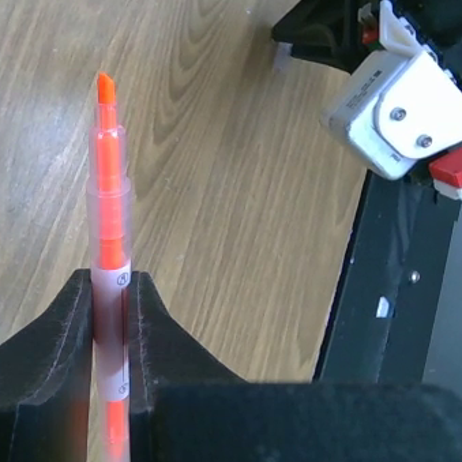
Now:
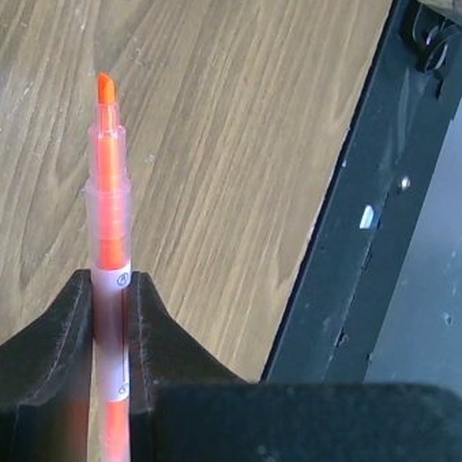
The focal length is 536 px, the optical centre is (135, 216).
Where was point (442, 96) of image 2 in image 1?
[440, 202]
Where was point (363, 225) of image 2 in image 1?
[379, 314]
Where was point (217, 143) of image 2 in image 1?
[234, 245]
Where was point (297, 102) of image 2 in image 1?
[300, 212]
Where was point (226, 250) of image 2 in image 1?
[249, 331]
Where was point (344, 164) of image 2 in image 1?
[351, 261]
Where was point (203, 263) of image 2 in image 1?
[230, 341]
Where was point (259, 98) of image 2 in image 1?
[266, 210]
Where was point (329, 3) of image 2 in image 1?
[319, 135]
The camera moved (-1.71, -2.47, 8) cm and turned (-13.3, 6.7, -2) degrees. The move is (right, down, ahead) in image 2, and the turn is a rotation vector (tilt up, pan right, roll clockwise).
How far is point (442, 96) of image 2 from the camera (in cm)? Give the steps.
Match in image 1: (440, 202)
Lens distortion: small
Corrected for the turn = (440, 202) rotated by (13.3, -6.7, 2) degrees = (372, 88)
Shift in x = 372 − 442 = -70 px
Pixels from centre = 372 − 135 = 237 px
Depth = (focal length × move right − pixels from centre × move ahead) / shift = (536 × (-1.71) − 237 × 8) / (-70) = (-916.56 − 1896) / (-70) = -2812.56 / (-70) = 40.2 cm
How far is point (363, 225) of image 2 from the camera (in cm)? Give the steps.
Match in image 1: (379, 314)
Lens distortion: small
Corrected for the turn = (379, 314) rotated by (13.3, -6.7, 2) degrees = (302, 194)
Shift in x = 302 − 363 = -61 px
Pixels from centre = 302 − 135 = 167 px
Depth = (focal length × move right − pixels from centre × move ahead) / shift = (536 × (-1.71) − 167 × 8) / (-61) = (-916.56 − 1336) / (-61) = -2252.56 / (-61) = 36.9 cm
